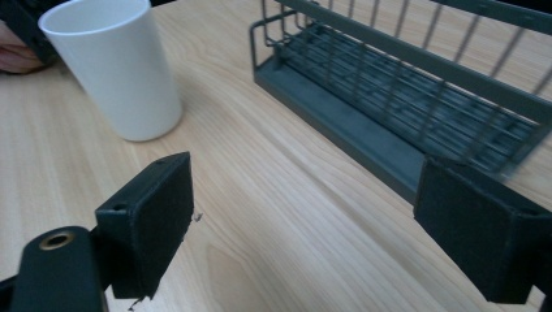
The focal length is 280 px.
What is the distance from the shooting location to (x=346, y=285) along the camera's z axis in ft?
0.55

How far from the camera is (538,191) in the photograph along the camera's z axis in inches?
8.00

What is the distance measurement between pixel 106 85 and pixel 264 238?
159 mm

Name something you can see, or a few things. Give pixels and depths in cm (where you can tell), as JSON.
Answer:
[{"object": "cup", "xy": [115, 69], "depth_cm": 19.7}, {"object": "basket", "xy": [402, 98]}]

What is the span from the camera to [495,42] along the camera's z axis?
34.9 centimetres

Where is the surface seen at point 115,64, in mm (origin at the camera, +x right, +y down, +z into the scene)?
(-111, -63, 195)

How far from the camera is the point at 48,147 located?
25.5 centimetres

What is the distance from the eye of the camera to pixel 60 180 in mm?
229

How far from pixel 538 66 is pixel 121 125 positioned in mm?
430

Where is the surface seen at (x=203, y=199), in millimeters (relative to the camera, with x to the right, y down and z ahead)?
(-53, 33, 211)

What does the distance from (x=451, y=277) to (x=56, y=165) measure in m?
0.31

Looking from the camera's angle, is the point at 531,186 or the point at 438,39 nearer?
the point at 531,186

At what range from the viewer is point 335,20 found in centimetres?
18.3

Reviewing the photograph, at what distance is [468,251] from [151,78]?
0.22m

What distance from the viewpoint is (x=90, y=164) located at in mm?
239

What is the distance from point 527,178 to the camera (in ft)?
0.69

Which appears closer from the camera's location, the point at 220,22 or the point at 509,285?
the point at 509,285

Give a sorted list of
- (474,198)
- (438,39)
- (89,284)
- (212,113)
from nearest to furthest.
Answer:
(89,284), (474,198), (212,113), (438,39)
